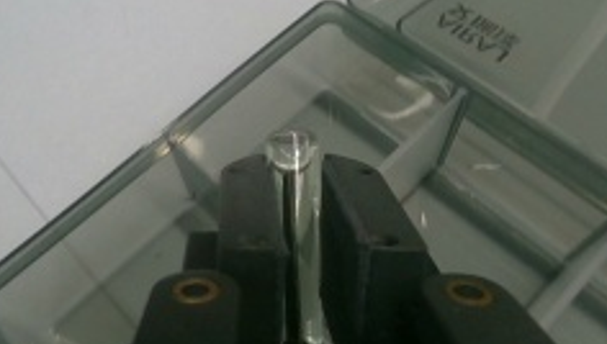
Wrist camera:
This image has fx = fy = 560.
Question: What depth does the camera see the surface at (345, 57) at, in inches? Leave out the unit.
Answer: 8.2

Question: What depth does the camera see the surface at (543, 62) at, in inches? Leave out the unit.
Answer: 7.9

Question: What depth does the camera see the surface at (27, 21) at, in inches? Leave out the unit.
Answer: 8.7

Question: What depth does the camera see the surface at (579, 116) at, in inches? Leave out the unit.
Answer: 7.6

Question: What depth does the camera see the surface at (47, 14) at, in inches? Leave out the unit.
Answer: 8.8

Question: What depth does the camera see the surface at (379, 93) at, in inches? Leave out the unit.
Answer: 7.9

